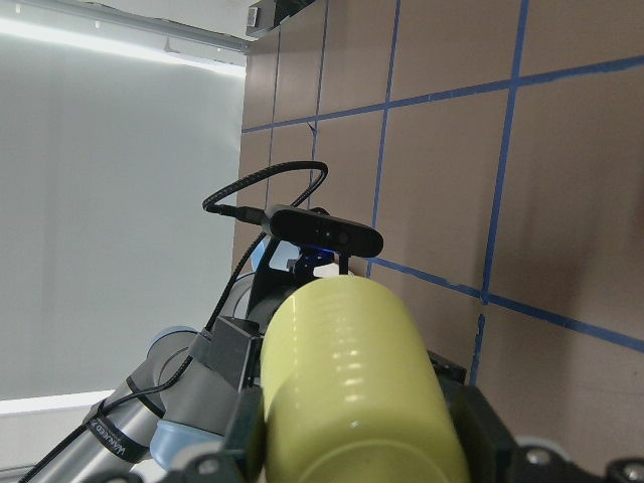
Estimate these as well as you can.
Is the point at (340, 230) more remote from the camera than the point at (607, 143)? No
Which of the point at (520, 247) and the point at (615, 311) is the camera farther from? The point at (520, 247)
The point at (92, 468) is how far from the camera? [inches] 18.6 in
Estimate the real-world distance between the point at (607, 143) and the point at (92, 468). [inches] 23.1 in
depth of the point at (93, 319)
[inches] 53.6 in
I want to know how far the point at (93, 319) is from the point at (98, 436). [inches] 38.6 in
